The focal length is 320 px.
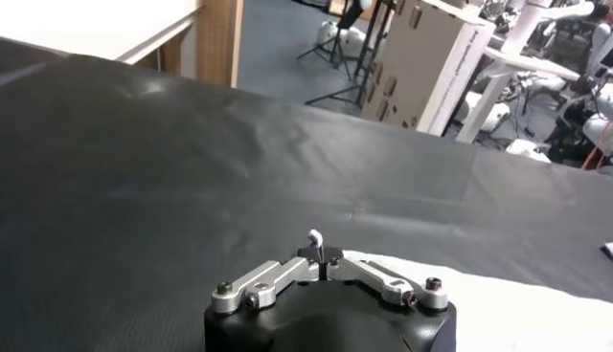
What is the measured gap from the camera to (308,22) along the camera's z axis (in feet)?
14.749

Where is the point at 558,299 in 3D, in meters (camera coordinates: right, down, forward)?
(0.206, 0.100, 0.254)

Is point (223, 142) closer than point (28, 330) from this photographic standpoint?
No

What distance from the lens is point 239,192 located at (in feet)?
0.887

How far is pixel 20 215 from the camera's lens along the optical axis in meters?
0.205

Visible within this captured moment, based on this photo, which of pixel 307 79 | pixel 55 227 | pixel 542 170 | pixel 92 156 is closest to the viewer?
pixel 55 227

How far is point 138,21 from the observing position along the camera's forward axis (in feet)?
1.948

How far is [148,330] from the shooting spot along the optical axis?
170 mm

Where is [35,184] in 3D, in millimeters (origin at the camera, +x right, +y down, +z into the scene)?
(-199, 5, 228)

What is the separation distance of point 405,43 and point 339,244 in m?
1.398

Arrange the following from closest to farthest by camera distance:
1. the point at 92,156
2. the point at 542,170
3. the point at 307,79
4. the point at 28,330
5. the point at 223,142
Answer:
1. the point at 28,330
2. the point at 92,156
3. the point at 223,142
4. the point at 542,170
5. the point at 307,79

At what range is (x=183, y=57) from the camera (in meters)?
0.923

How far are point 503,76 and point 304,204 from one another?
4.362 ft

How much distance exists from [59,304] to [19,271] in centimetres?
3.5

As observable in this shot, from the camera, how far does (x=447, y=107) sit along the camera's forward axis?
1.165m

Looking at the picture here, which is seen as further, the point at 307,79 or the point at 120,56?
the point at 307,79

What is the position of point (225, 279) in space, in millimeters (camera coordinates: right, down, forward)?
(-53, 67, 204)

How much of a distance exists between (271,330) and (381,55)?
178.7cm

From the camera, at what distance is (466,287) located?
0.243 meters

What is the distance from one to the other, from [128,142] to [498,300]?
0.340m

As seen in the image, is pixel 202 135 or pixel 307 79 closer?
pixel 202 135

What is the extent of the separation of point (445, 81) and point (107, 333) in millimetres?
1188

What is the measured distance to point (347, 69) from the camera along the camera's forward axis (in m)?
3.225
